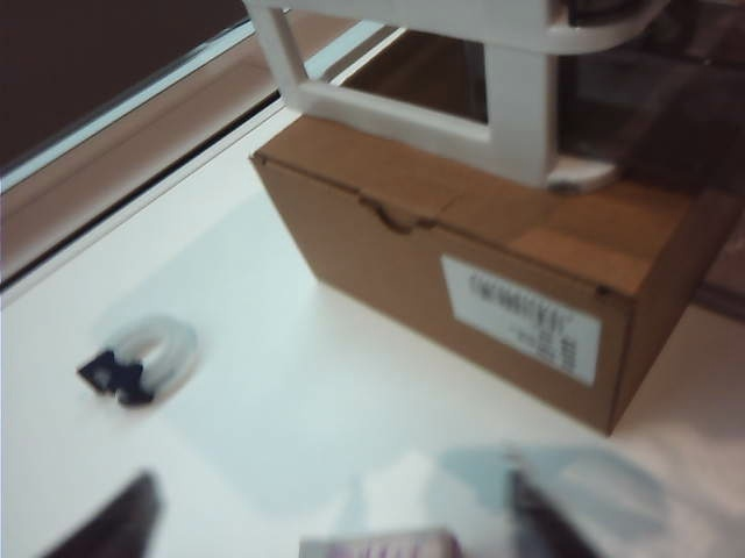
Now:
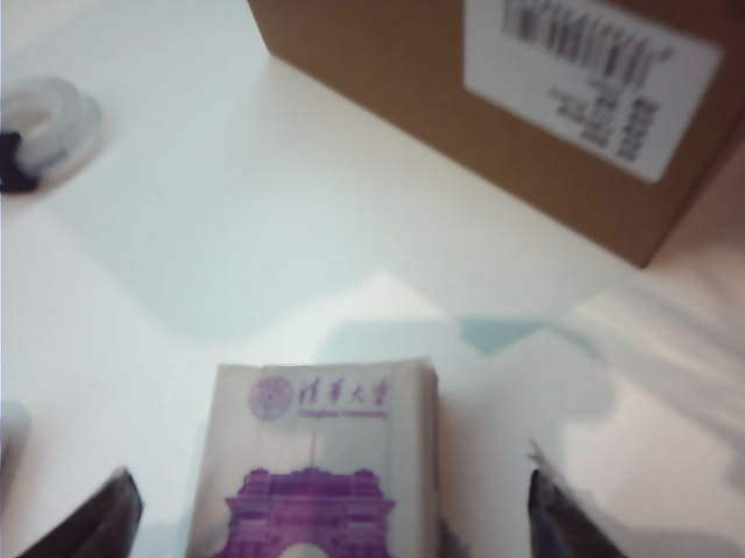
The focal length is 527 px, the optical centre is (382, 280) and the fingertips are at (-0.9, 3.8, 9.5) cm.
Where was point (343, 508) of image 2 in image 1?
out of view
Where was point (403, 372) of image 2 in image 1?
[429, 540]
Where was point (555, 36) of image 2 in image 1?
[504, 301]
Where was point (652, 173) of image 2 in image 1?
[587, 380]
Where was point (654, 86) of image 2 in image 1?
[569, 334]
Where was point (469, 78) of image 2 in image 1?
[457, 313]
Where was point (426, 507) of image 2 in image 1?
out of view
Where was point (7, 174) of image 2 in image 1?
[133, 394]
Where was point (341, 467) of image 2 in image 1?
out of view
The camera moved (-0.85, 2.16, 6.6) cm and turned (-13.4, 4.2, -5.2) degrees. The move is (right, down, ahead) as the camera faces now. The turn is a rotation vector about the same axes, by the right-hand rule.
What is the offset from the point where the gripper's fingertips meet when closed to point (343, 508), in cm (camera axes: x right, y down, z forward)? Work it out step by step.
Same point in image 1: out of view, so can't triangulate
Estimated depth ~ 10.7 cm
Right of the camera = (x - centre x) * depth / focal length = (343 - 382) * 10.7 / 527 = -0.8 cm
Down from the camera = (y - centre y) * depth / focal length = (508 - 280) * 10.7 / 527 = 4.6 cm
From the fingertips = (right, down, depth) - fingertips = (-0.8, 4.6, 10.7) - (-0.9, 3.8, 9.5) = (0.1, 0.8, 1.2) cm
Would the fingertips close on that exact spot? maybe
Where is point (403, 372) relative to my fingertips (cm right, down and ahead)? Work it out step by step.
Same point in image 1: (429, 540)
Lens distortion: small
Corrected for the turn = (429, 540) rotated by (13.4, -4.2, 5.2) degrees = (371, 401)
Parallax in x = 371 - 403 = -32 px
Pixels from centre = 371 - 382 = -11 px
Depth = (focal length * move right - pixels from centre * move ahead) / parallax = (527 * (-0.85) - (-11) * 6.6) / (-32) = (-447.95 - (-72.6)) / (-32) = -375.35 / (-32) = 11.7 cm
Right of the camera = (x - centre x) * depth / focal length = (403 - 382) * 11.7 / 527 = 0.5 cm
Down from the camera = (y - centre y) * depth / focal length = (372 - 280) * 11.7 / 527 = 2.0 cm
From the fingertips = (right, down, depth) - fingertips = (0.5, 2.0, 11.7) - (-0.9, 3.8, 9.5) = (1.4, -1.8, 2.2) cm
Would the fingertips close on that exact spot? no
